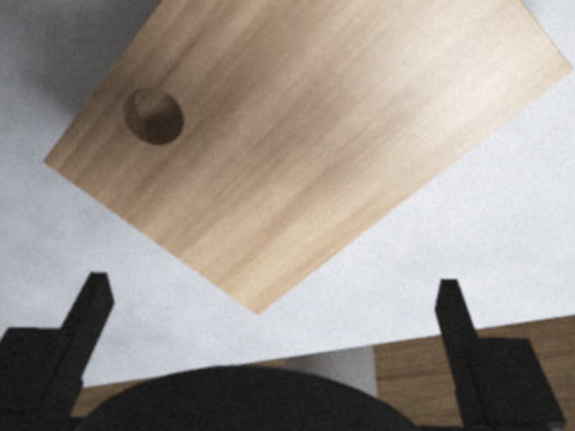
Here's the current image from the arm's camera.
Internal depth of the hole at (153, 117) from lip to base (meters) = 0.015m
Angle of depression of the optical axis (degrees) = 58°
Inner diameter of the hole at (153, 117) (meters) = 0.024m
